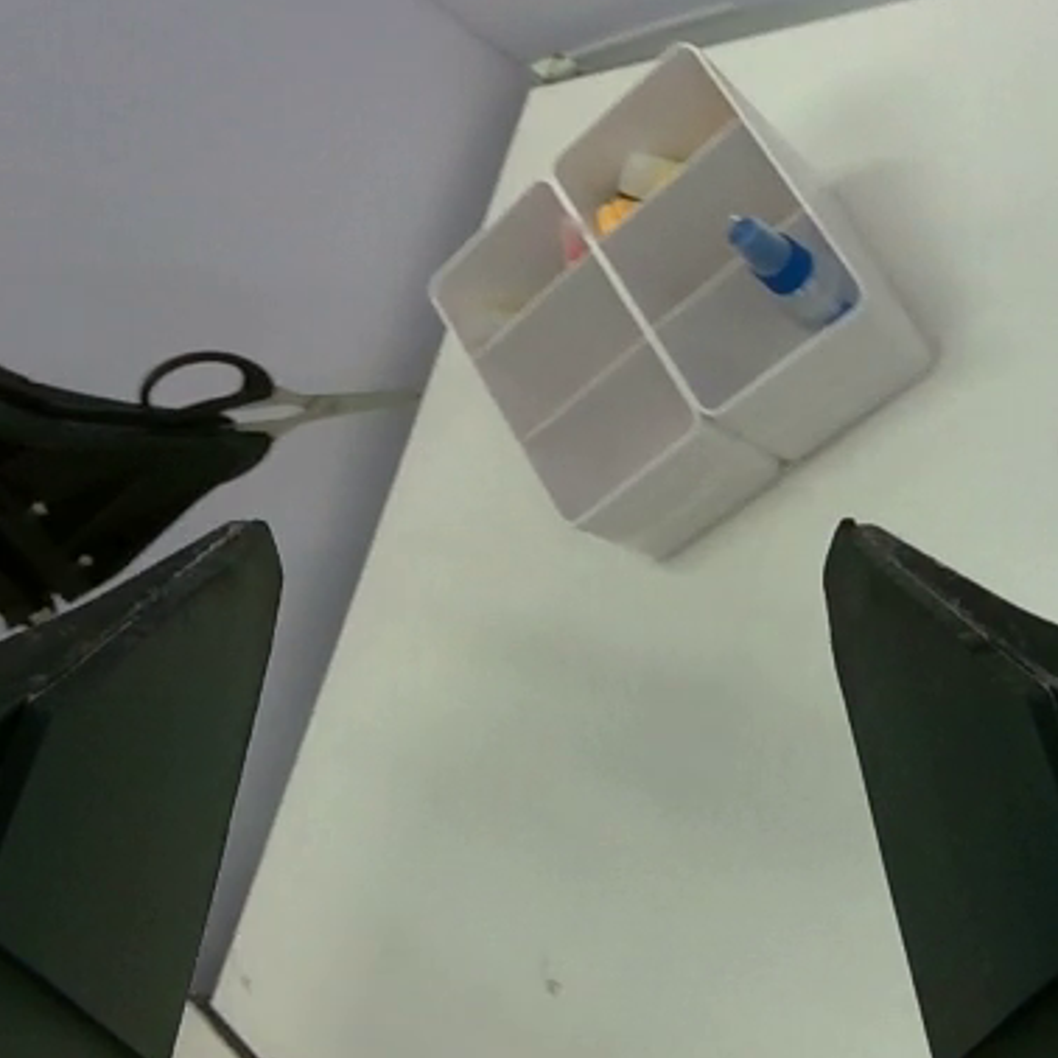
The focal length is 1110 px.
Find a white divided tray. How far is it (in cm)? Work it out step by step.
Location: (656, 384)
Edges: (558, 159), (780, 469)
Size in pixels = sqrt((780 - 558)^2 + (469 - 159)^2) = 381 px
Real size ≈ 19.2 cm
Depth = focal length * real size / size in pixels = 1110 * 19.2 / 381 = 55.9 cm
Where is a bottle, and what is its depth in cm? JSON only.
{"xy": [813, 286], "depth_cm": 47.2}
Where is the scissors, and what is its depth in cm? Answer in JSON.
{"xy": [264, 410], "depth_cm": 45.2}
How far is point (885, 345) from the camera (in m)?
0.493
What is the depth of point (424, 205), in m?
0.855
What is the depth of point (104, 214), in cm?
69.8
